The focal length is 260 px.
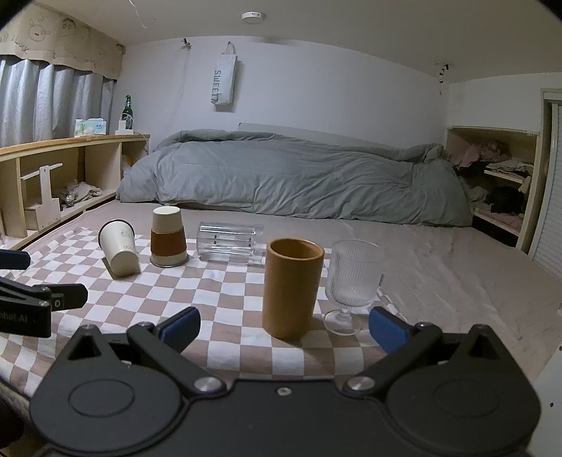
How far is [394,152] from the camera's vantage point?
145.6 cm

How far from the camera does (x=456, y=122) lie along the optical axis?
1.361m

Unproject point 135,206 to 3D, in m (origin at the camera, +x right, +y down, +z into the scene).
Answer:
(-0.669, -0.167, 1.011)

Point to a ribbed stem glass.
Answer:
(351, 285)

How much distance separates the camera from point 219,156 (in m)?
1.185

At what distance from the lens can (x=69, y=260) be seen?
415mm

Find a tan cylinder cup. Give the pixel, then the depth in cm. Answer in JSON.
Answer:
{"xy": [292, 287], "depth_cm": 30.3}

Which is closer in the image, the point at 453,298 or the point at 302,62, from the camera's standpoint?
the point at 453,298

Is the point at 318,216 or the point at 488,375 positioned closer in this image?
the point at 488,375

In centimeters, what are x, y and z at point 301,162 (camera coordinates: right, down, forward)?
(7.2, -40.5, 126.8)

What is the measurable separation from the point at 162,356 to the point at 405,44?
1627 millimetres

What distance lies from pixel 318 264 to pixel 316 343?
0.112 meters

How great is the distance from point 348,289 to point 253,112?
1365 mm

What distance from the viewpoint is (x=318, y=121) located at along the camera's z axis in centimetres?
143.1

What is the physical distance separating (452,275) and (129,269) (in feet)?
2.837

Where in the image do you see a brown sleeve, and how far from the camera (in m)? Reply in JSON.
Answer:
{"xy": [168, 236], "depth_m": 0.458}

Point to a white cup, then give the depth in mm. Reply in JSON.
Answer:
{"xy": [119, 250], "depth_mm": 395}

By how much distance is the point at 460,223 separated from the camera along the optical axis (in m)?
1.224

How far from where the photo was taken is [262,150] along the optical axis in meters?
1.260

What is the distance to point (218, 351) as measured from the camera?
296mm

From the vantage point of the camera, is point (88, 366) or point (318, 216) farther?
point (318, 216)

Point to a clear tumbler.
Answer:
(230,242)
